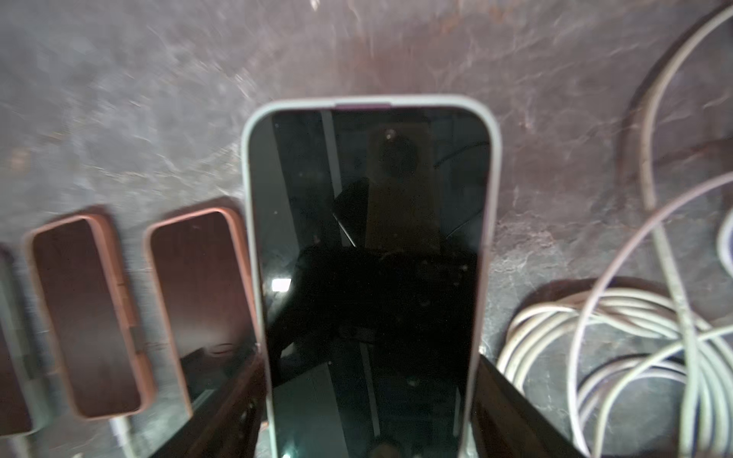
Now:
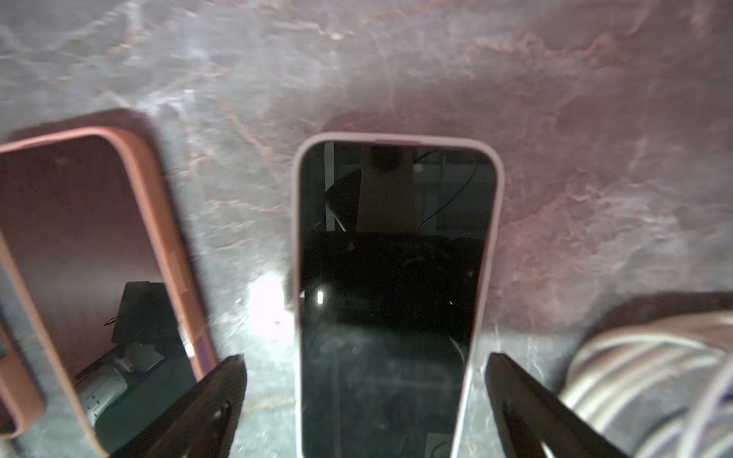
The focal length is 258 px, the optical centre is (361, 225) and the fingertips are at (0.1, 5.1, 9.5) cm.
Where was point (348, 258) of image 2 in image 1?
[344, 271]
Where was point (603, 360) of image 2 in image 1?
[520, 329]
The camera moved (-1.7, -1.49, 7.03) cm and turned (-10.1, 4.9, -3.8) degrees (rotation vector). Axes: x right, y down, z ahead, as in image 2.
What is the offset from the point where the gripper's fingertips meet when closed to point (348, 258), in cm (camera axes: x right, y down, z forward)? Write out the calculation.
Match in image 1: (344, 271)
Lens distortion: small
Corrected for the turn = (344, 271) rotated by (10.1, -4.9, 3.8) degrees = (321, 223)
Shift in y = 223 − 258 = -35 px
Pixels from centre = 223 − 225 = -2 px
Depth = (focal length × move down − pixels from centre × move ahead) / shift = (258 × (-1.49) − (-2) × 7.03) / (-35) = (-384.42 − (-14.06)) / (-35) = -370.36 / (-35) = 10.6 cm
Right of the camera = (x − centre x) × depth / focal length = (348 − 361) × 10.6 / 258 = -0.5 cm
Down from the camera = (y − centre y) × depth / focal length = (258 − 225) × 10.6 / 258 = 1.4 cm
From the fingertips = (right, down, depth) − fingertips = (-0.5, 1.4, 10.6) − (0.1, 5.1, 9.5) = (-0.6, -3.7, 1.1) cm
Between the fingers? no
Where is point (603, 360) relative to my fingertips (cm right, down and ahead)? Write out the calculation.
Match in image 1: (520, 329)
Lens distortion: small
Corrected for the turn = (520, 329) rotated by (10.1, -4.9, 3.8) degrees = (479, 284)
Shift in x = 479 − 603 = -124 px
Pixels from centre = 479 − 361 = 118 px
Depth = (focal length × move right − pixels from centre × move ahead) / shift = (258 × (-1.7) − 118 × 7.03) / (-124) = (-438.6 − 829.54) / (-124) = -1268.14 / (-124) = 10.2 cm
Right of the camera ≈ 9.6 cm
Down from the camera ≈ 5.0 cm
From the fingertips = (right, down, depth) − fingertips = (9.6, 5.0, 10.2) − (0.1, 5.1, 9.5) = (9.5, -0.1, 0.7) cm
Between the fingers? no
